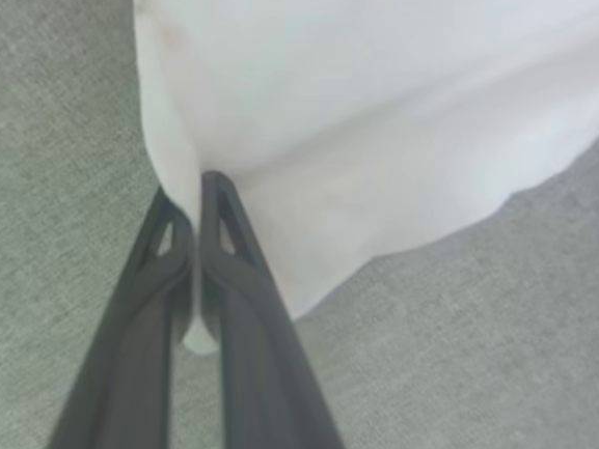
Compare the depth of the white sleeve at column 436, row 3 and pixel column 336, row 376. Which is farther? pixel column 336, row 376
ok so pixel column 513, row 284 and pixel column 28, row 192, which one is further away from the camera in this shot pixel column 513, row 284
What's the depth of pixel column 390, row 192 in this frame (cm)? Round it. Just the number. 13
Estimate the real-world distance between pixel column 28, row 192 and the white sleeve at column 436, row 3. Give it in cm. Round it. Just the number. 11
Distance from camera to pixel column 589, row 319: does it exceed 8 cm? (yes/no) Yes.
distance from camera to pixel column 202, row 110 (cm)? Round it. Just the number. 11
